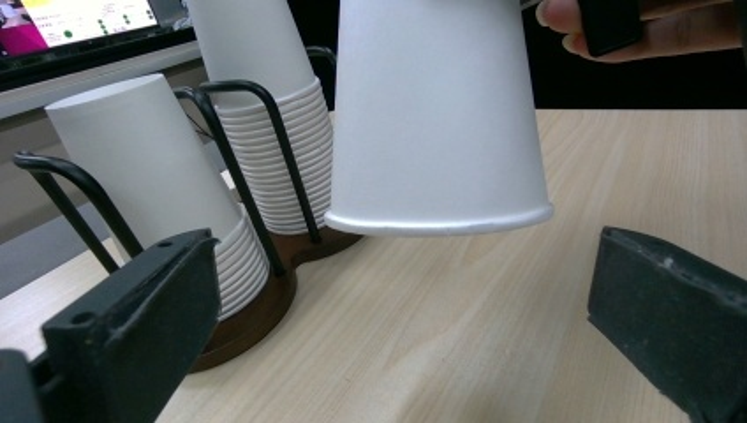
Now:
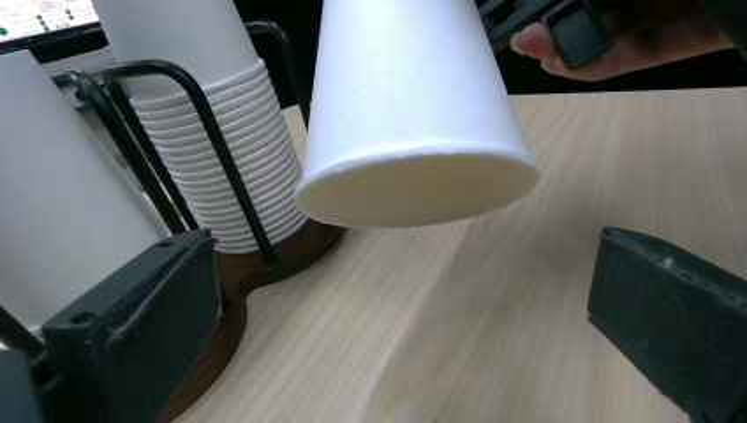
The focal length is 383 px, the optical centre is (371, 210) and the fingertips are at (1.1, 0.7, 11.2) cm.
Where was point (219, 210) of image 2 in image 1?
[277, 198]
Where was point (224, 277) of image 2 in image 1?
[279, 252]
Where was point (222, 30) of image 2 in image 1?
[290, 54]
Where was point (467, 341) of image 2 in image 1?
[473, 306]
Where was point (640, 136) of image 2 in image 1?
[641, 150]
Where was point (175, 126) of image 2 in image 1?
[250, 129]
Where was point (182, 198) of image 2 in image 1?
[247, 186]
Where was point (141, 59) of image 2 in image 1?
[231, 78]
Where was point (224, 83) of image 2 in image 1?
[290, 98]
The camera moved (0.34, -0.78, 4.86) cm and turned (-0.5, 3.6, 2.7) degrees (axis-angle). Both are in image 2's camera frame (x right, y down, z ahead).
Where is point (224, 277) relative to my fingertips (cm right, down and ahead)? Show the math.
Same point in image 1: (279, 252)
Lens distortion: small
Without the rotation = (279, 252) rotated by (0.5, -3.6, -2.7) degrees = (255, 254)
Parallax in x = 255 - 224 = 31 px
Pixels from centre = 255 - 371 = -116 px
Depth = (focal length × move right - pixels from centre × move ahead) / parallax = (383 × 0.34 - (-116) × 4.86) / 31 = (130.22 - (-563.76)) / 31 = 693.98 / 31 = 22.4 cm
Right of the camera = (x - centre x) × depth / focal length = (224 - 371) × 22.4 / 383 = -8.6 cm
Down from the camera = (y - centre y) × depth / focal length = (277 - 210) × 22.4 / 383 = 3.9 cm
Offset = (right, down, depth) - fingertips = (-8.6, 3.9, 22.4) - (1.1, 0.7, 11.2) = (-9.7, 3.2, 11.2) cm
Would the fingertips close on that exact spot? no
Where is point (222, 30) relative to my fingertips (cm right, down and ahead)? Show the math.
Same point in image 1: (290, 54)
Lens distortion: small
Without the rotation = (290, 54) rotated by (0.5, -3.6, -2.7) degrees = (257, 52)
Parallax in x = 257 - 222 = 35 px
Pixels from centre = 257 - 371 = -114 px
Depth = (focal length × move right - pixels from centre × move ahead) / parallax = (383 × 0.34 - (-114) × 4.86) / 35 = (130.22 - (-554.04)) / 35 = 684.26 / 35 = 19.6 cm
Right of the camera ≈ -7.7 cm
Down from the camera ≈ -9.3 cm
Offset = (right, down, depth) - fingertips = (-7.7, -9.3, 19.6) - (1.1, 0.7, 11.2) = (-8.8, -10.0, 8.4) cm
Would the fingertips close on that exact spot? no
